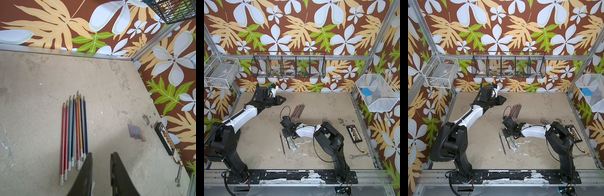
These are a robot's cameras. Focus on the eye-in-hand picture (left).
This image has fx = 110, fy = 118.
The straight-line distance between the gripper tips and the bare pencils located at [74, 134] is 0.226 m.
